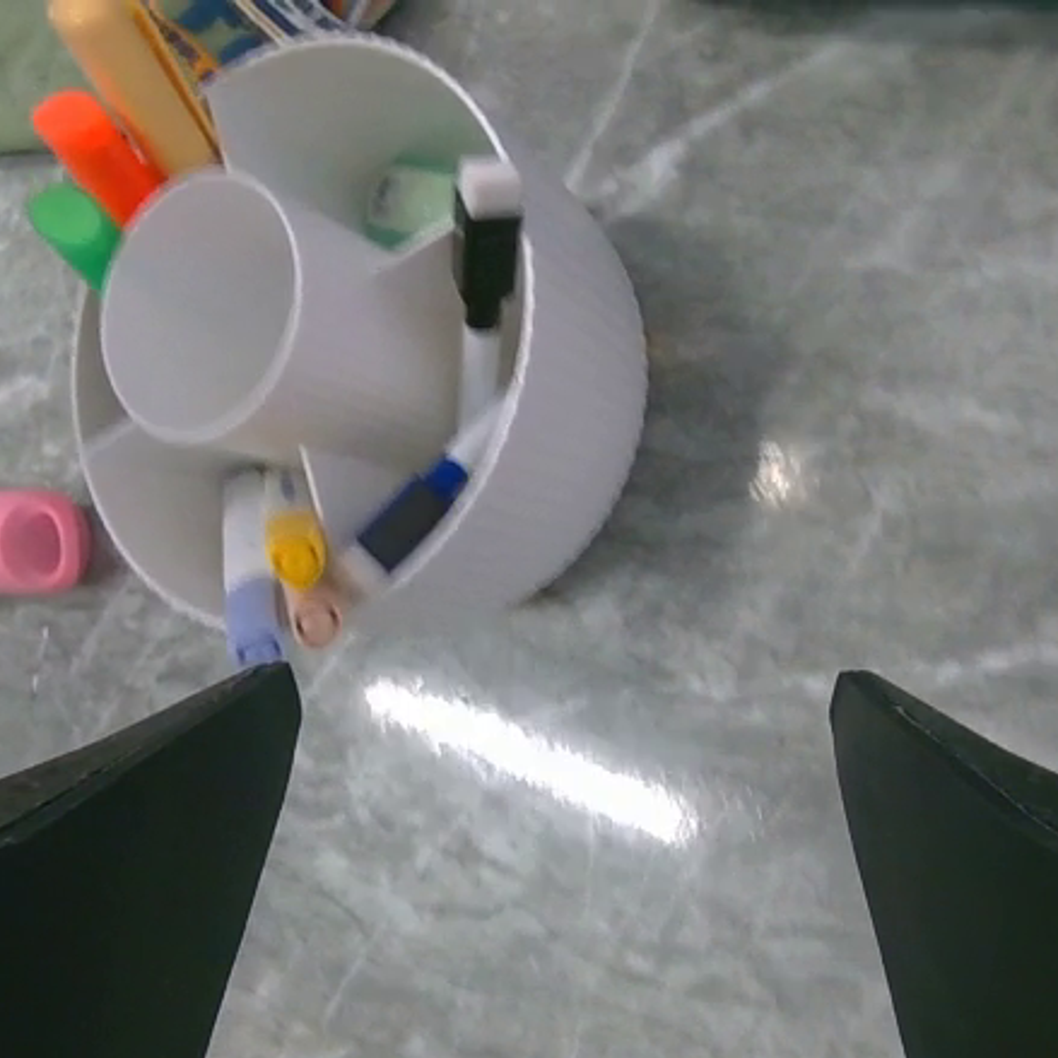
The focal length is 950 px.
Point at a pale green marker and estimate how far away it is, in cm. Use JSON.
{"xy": [68, 218], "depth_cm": 22.1}
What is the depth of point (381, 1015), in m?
0.327
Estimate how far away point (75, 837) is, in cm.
8.7
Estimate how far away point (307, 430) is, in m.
0.218
